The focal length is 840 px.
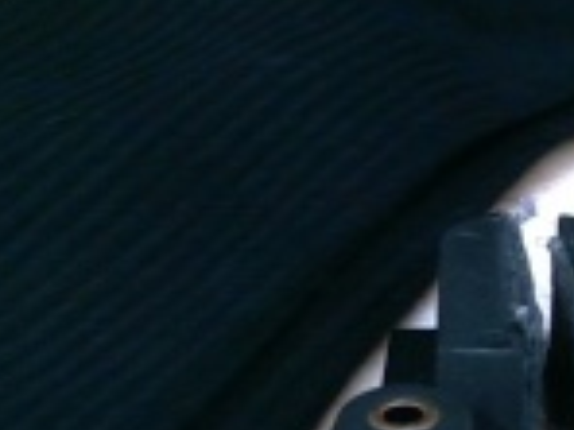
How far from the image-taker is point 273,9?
13.9 cm

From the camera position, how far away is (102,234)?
12.2 cm

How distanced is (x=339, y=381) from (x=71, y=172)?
4.9 centimetres

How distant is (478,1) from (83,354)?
0.265 ft

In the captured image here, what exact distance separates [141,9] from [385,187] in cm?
5.2

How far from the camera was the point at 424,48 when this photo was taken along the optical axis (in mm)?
132

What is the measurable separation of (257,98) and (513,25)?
0.141 ft

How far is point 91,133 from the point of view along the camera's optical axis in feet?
0.424

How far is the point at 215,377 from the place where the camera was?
0.110m

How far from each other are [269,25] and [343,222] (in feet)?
0.126

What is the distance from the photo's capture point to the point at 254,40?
13.5 centimetres

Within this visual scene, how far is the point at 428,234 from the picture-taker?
0.110 metres

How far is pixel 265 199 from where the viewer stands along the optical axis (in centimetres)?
12.1

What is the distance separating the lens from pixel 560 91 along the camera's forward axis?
12.3 cm

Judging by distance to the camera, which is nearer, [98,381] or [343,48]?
[98,381]

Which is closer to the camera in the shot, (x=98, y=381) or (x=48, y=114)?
(x=98, y=381)

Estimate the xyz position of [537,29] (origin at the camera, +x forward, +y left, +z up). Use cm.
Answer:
(13.2, -4.0, 3.0)

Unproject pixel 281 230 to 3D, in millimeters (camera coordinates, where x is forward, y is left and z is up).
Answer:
(118, 0, -2)

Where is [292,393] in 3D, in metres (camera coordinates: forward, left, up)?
(0.108, -0.001, -0.023)
